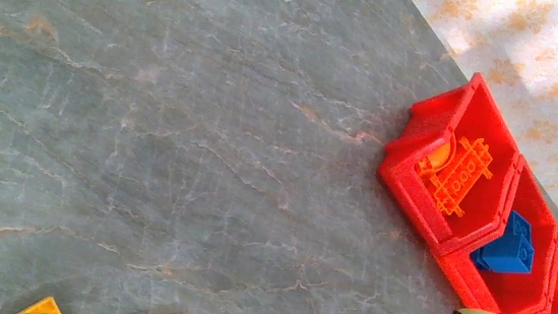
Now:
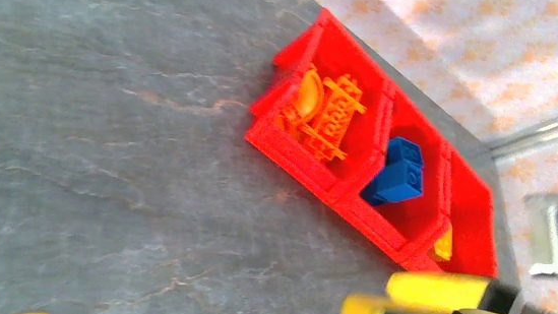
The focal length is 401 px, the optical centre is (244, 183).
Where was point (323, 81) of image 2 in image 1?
[458, 140]
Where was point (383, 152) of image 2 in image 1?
[505, 222]
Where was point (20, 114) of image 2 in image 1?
[216, 102]
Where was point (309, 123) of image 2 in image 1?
[437, 174]
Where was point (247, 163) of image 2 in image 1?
[373, 195]
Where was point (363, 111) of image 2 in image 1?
[489, 177]
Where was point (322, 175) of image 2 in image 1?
[440, 226]
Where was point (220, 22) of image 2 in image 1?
[374, 62]
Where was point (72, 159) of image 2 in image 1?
[245, 151]
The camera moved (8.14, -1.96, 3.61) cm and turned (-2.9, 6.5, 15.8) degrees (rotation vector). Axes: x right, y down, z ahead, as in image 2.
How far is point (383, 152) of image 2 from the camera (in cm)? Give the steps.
In image 1: (505, 222)
Lens distortion: small
Without the rotation = (505, 222) rotated by (2.9, -6.5, -15.8) degrees = (443, 138)
Parallax in x = 443 - 383 = 60 px
Pixels from centre = 443 - 244 = 199 px
Depth = (focal length * move right - pixels from centre * move ahead) / parallax = (401 * 8.14 - 199 * 3.61) / 60 = (3264.14 - 718.39) / 60 = 2545.75 / 60 = 42.4 cm
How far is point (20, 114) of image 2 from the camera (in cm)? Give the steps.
In image 1: (216, 102)
Lens distortion: small
Without the rotation = (216, 102) rotated by (2.9, -6.5, -15.8) degrees = (145, 97)
Parallax in x = 145 - 20 = 125 px
Pixels from centre = 145 - 244 = -99 px
Depth = (focal length * move right - pixels from centre * move ahead) / parallax = (401 * 8.14 - (-99) * 3.61) / 125 = (3264.14 - (-357.39)) / 125 = 3621.53 / 125 = 29.0 cm
